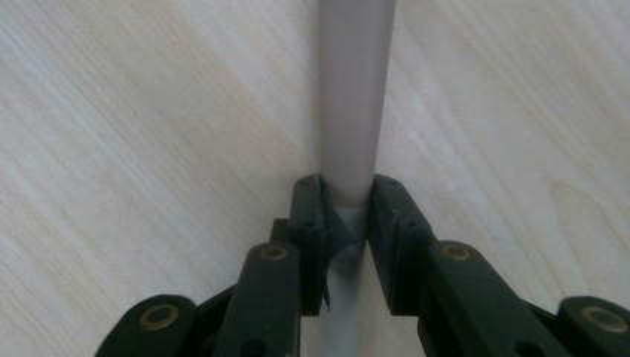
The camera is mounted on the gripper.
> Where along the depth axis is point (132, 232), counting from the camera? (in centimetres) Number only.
11.7
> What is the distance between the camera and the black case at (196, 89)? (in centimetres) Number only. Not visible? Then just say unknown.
unknown
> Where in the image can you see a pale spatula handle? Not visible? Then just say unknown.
(352, 97)
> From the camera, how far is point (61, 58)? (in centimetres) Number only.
11.0
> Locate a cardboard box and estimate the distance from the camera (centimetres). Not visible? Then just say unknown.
unknown
